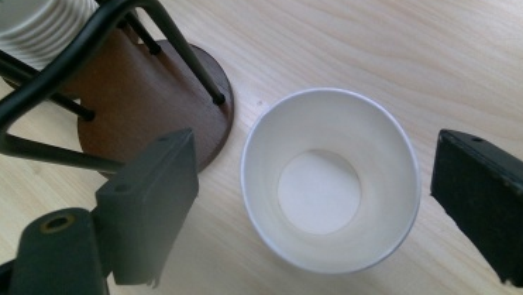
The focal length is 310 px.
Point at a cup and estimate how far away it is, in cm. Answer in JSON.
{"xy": [330, 177], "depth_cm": 19.7}
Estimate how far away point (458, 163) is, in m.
0.085
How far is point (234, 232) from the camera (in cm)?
19.0
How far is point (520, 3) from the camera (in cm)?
22.7
